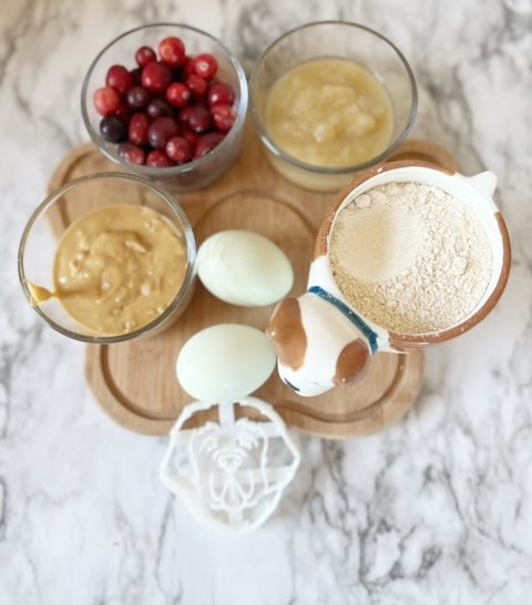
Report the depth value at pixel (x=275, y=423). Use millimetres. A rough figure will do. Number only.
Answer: 617
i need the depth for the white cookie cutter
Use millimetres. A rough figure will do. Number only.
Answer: 618
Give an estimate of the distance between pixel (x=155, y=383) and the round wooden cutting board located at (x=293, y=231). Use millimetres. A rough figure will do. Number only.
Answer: 119
